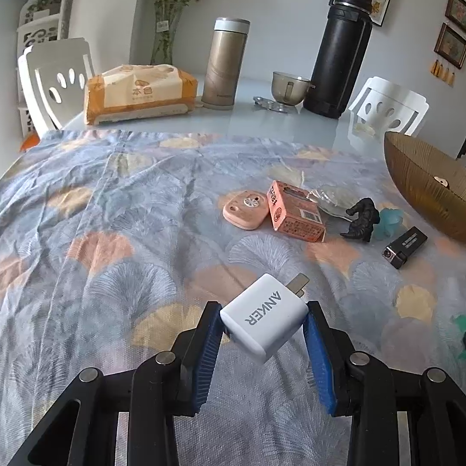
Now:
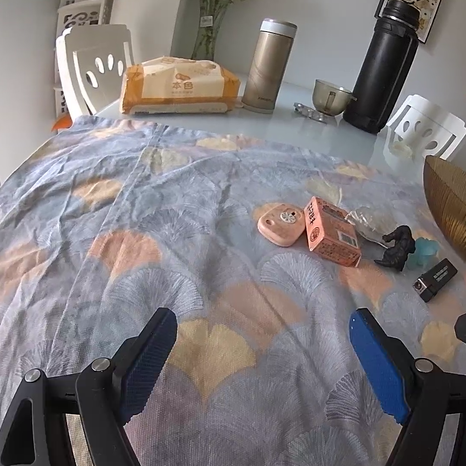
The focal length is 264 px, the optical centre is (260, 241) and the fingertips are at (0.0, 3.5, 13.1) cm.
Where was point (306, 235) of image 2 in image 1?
[270, 216]
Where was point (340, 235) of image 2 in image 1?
[302, 212]
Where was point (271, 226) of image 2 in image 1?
[235, 212]
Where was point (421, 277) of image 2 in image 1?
[390, 245]
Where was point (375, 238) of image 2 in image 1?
[339, 213]
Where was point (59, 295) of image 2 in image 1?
[43, 298]
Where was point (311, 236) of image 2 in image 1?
[275, 217]
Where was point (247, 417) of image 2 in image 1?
[229, 390]
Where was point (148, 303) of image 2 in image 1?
[125, 294]
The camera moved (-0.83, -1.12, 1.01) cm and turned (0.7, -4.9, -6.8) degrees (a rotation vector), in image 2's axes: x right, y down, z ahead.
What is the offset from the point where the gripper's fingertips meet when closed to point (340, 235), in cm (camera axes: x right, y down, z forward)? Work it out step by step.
In image 1: (302, 212)
Lens distortion: small
With the camera's turn undone = (302, 212) rotated by (-0.7, 4.9, 6.8) degrees = (328, 221)
Parallax in y = 221 - 235 = -14 px
Pixels from centre = 221 - 241 = -20 px
Depth = (focal length * move down - pixels from centre * move ahead) / parallax = (264 * (-1.12) - (-20) * 1.01) / (-14) = (-295.68 - (-20.2)) / (-14) = -275.48 / (-14) = 19.7 cm
Right of the camera ~ 6.2 cm
Down from the camera ~ -0.5 cm
Offset = (right, down, depth) - fingertips = (6.2, -0.5, 19.7) - (0.0, 3.5, 13.1) = (6.2, -4.0, 6.6) cm
If I closed now, would that point be between the fingertips? no
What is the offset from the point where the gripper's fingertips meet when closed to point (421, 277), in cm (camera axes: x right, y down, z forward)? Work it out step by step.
In image 1: (390, 245)
Lens distortion: too large to triangulate
Estimated depth ~ 20.8 cm
Right of the camera ~ 14.9 cm
Down from the camera ~ 3.4 cm
Offset = (right, down, depth) - fingertips = (14.9, 3.4, 20.8) - (0.0, 3.5, 13.1) = (14.9, -0.1, 7.7) cm
If I closed now, would that point be between the fingertips? no
